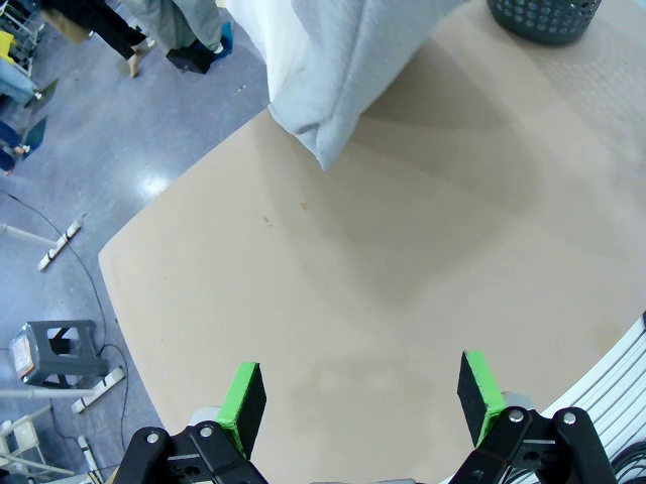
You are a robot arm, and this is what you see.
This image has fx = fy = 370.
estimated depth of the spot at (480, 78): 467 millimetres
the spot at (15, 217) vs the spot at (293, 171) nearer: the spot at (293, 171)
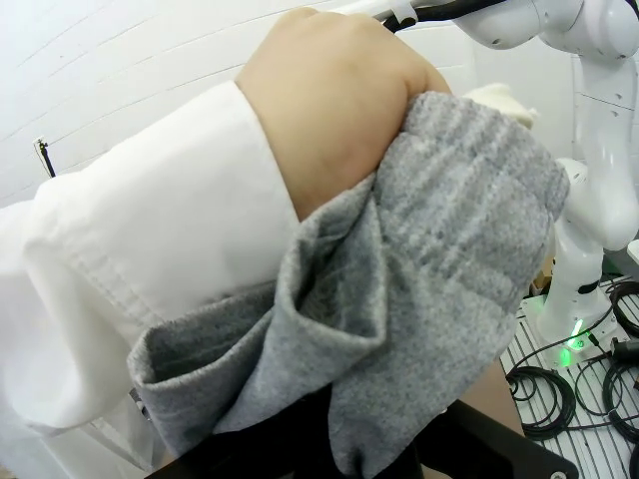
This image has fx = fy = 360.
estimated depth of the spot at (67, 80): 1506 millimetres
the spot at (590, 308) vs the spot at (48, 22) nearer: the spot at (590, 308)
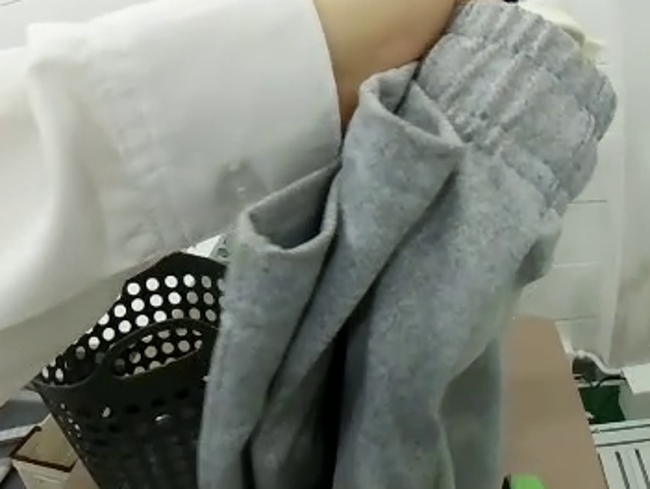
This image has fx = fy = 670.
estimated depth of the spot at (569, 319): 1916 millimetres
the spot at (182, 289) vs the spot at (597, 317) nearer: the spot at (182, 289)
